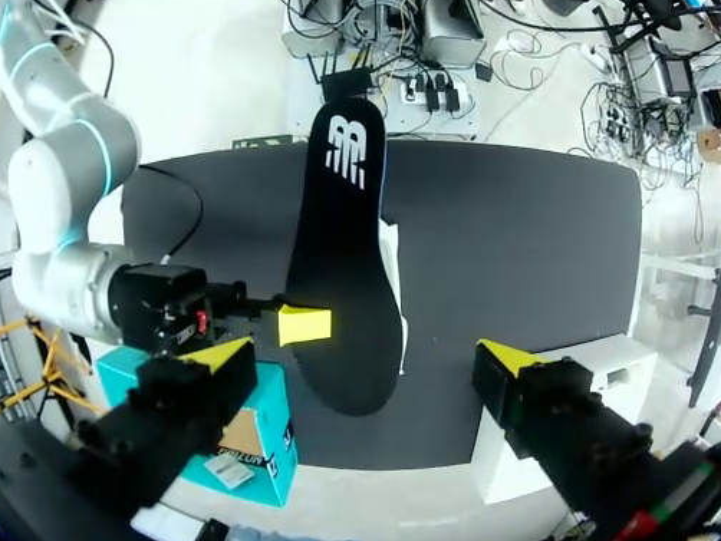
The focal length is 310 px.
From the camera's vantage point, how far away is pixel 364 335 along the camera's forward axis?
0.743 ft

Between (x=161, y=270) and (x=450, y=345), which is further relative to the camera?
(x=450, y=345)

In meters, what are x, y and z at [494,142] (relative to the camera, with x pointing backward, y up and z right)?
(-1.164, 0.555, 0.601)

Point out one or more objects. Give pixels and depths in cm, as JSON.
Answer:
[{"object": "insole", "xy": [348, 260], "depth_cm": 21.7}]

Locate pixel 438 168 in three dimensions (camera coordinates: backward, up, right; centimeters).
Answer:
(-48.3, 17.2, 13.4)

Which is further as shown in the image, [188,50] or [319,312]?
[188,50]

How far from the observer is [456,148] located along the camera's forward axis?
47.5 centimetres

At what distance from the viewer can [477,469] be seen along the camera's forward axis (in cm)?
53.0

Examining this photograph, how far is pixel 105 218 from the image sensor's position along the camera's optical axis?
140.5 centimetres

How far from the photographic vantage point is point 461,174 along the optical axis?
0.482 m

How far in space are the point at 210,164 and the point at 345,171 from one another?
420 millimetres

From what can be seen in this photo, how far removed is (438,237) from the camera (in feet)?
1.654

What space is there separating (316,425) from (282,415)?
93 mm

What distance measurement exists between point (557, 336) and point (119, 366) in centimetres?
89.3

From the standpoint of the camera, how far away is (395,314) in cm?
22.3

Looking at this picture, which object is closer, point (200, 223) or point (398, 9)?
point (200, 223)

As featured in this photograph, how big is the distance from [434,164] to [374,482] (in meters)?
1.102

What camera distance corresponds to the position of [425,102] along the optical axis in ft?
3.407
